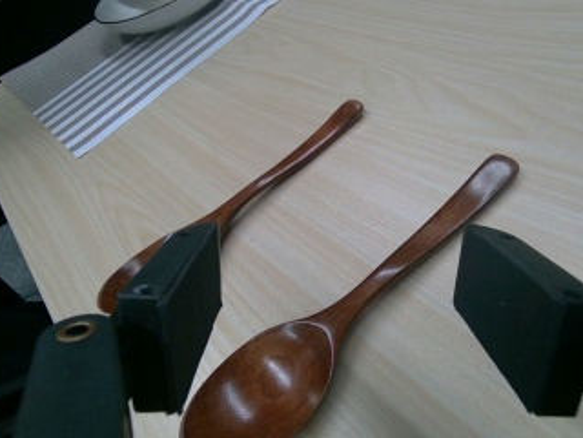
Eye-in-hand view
**How far is the spot at pixel (46,265) to the placemat @ (124,73)? Roughly is fine. Spell it out.**
Twenty-three centimetres

**The spot at pixel (525,351) or the spot at pixel (122,238): which one is farther away from the camera?**
The spot at pixel (122,238)

**Give me the depth of the spot at pixel (571,41). Roughly is fine. Spell it out.**
Twenty-two centimetres

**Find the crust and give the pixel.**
Not in frame

